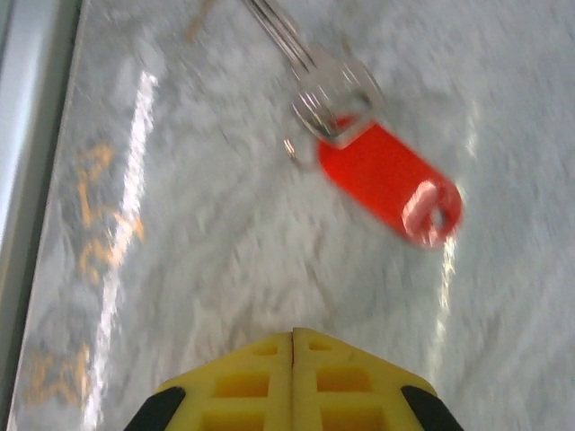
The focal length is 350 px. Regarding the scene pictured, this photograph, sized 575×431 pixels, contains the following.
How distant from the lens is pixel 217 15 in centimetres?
9.8

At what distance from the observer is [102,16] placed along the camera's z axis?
0.10 meters

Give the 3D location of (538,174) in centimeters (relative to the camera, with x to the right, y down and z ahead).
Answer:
(7.8, -1.3, 10.9)

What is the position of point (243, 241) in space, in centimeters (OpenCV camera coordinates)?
(-1.2, 0.7, 9.8)

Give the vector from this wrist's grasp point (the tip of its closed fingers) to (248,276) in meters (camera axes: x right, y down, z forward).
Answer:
(-0.012, -0.019, 0.004)

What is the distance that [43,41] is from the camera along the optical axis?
9.4cm

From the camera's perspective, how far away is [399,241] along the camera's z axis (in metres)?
0.10

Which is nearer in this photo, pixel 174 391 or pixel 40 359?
pixel 174 391

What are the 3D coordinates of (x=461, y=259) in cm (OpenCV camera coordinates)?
(5.2, 1.3, 10.5)

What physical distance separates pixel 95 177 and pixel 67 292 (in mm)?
31

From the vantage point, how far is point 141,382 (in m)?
0.09

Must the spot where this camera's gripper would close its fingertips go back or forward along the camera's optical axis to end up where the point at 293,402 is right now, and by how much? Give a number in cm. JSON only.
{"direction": "back", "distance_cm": 3.4}

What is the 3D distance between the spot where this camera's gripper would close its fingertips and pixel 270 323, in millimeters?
9

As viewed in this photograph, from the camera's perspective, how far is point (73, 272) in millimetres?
92

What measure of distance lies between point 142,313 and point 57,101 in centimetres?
6.2

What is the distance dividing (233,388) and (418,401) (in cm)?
3.7

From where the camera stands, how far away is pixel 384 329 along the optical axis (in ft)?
0.33

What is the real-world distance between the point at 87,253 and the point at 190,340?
0.04m

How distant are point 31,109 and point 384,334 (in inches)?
4.55

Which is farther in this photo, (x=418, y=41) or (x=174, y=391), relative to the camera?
(x=418, y=41)

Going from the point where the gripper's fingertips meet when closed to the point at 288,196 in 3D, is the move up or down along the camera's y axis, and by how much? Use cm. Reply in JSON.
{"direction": "up", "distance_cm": 4.1}

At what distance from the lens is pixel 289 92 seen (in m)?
0.10

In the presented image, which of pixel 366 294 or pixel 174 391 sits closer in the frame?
pixel 174 391

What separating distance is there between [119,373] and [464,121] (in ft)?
0.40

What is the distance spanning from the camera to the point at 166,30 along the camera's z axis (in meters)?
0.10
